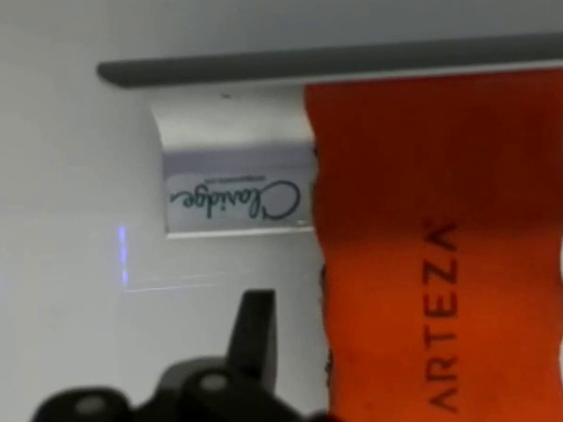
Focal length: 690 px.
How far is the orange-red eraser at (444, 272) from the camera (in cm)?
14.6
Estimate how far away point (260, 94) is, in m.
0.170
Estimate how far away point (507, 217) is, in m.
0.144
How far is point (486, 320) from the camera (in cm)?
14.8
